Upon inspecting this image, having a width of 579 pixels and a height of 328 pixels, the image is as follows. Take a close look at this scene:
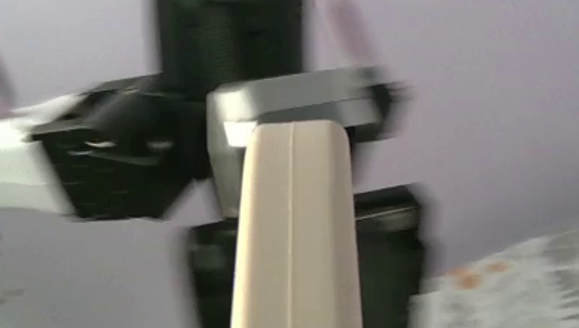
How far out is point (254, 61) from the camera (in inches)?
10.65

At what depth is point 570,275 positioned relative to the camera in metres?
0.697

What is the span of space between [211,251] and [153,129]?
3.88 inches

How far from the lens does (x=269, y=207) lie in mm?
69

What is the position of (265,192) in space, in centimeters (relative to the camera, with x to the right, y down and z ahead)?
(-0.3, 0.3, 7.1)

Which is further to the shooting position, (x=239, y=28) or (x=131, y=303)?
(x=131, y=303)

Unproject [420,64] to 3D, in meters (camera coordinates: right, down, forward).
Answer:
(0.155, -0.117, 0.754)

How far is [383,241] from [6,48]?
62.4 centimetres

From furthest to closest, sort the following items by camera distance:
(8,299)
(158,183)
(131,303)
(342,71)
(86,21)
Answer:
(131,303)
(86,21)
(8,299)
(158,183)
(342,71)

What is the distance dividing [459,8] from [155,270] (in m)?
0.510

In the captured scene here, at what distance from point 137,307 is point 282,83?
0.745 m

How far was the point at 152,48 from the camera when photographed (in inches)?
28.95

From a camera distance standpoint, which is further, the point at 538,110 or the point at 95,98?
the point at 538,110

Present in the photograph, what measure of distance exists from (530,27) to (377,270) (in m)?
0.604

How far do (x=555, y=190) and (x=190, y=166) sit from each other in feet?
2.089

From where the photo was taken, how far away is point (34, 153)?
338 millimetres

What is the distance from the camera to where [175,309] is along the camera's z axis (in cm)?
88.2

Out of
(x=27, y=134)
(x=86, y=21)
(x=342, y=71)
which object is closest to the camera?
(x=342, y=71)

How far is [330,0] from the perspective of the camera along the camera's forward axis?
28.23 inches

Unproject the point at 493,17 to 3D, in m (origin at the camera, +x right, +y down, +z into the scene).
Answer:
(0.236, -0.169, 0.735)

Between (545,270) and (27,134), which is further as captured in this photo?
(545,270)

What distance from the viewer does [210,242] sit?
0.781 ft

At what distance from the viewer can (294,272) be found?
6.2 centimetres
